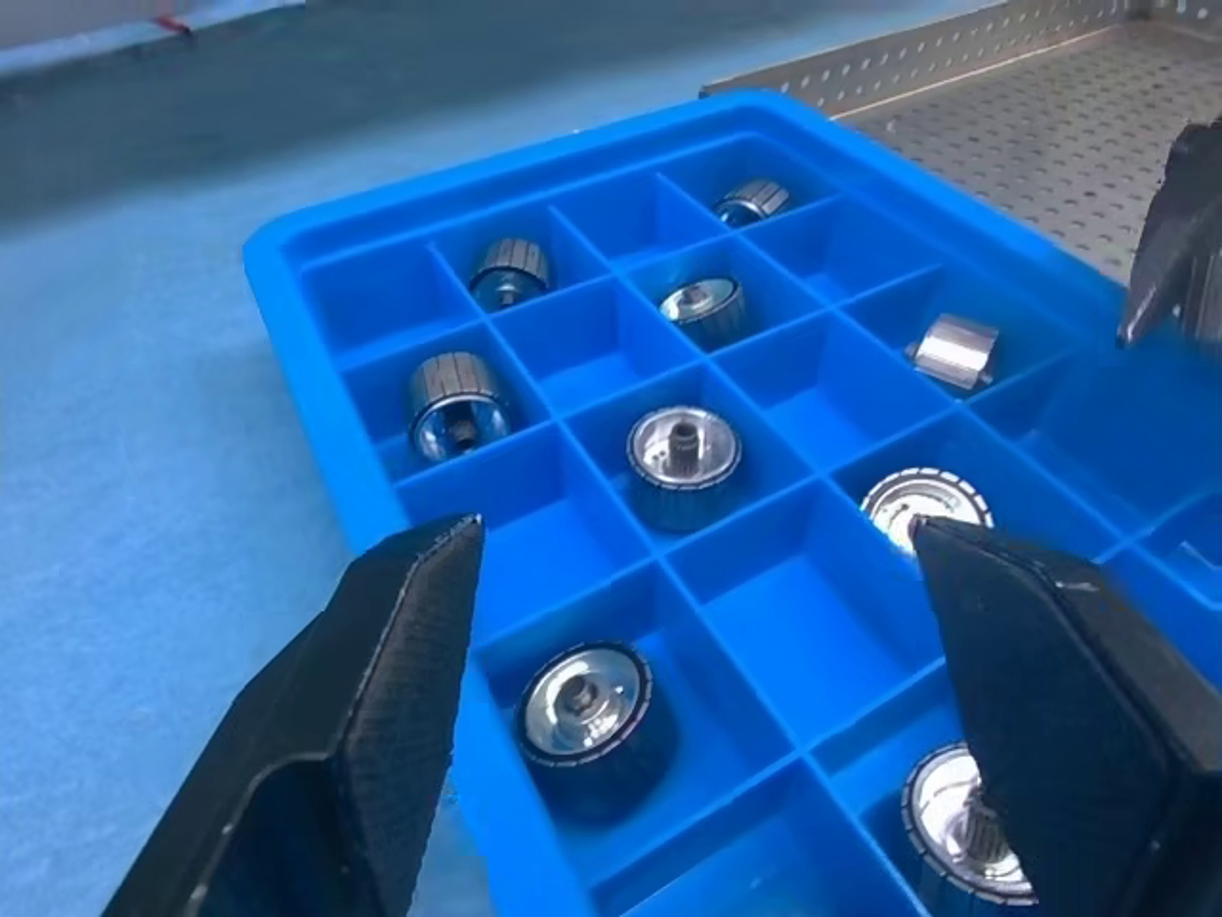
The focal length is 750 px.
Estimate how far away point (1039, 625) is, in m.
0.075
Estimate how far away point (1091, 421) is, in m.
0.236
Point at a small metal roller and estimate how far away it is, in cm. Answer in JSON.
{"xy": [455, 400], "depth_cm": 24.0}
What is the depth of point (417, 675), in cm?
7.7
